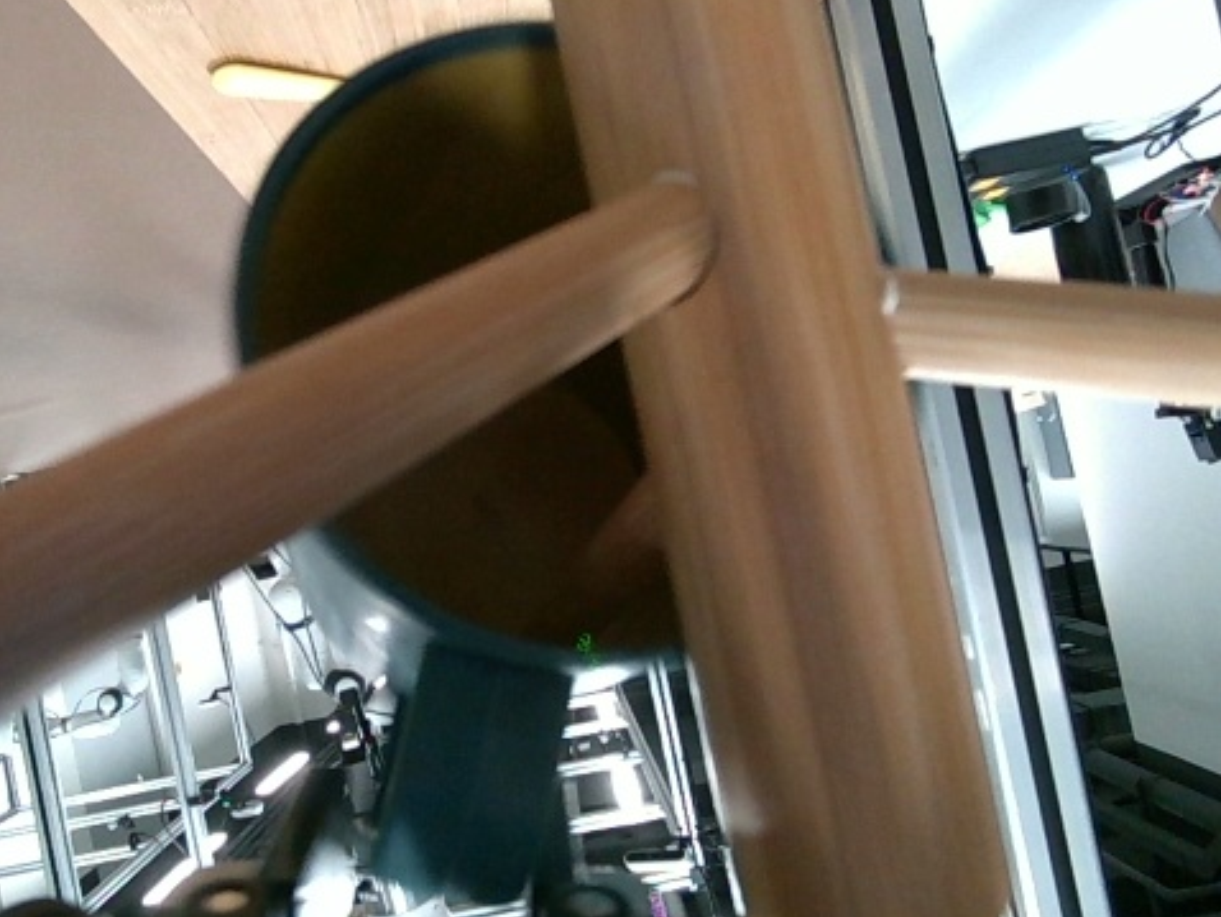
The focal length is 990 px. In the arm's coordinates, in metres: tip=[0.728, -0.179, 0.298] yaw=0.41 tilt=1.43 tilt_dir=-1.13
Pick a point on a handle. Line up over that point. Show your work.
Handle: at (466, 759)
Where the gripper would land: above the picture
Error right in the picture ~ 0.014 m
Error up in the picture ~ 0.059 m (as if seen from straight overhead; perspective puts the point's pixel below the landing spot)
Picture right, in the arm's axes = (cos(yaw), sin(yaw)) = (cos(0.41), sin(0.41)) = (0.917, 0.399)
Picture up, in the arm's axes = (-sin(yaw), cos(yaw)) = (-0.399, 0.917)
Move = error right * picture right + error up * picture up = 0.014 * (0.917, 0.399) + 0.059 * (-0.399, 0.917) = (-0.011, 0.060) m
New position = tip + move = (0.728, -0.179) + (-0.011, 0.060) = (0.717, -0.119) m
Length of the move = sqrt((-0.011)**2 + 0.060**2) = 0.061 m
Lined up to begin with (within 0.02 m)? 0.061 >= 0.02, so no
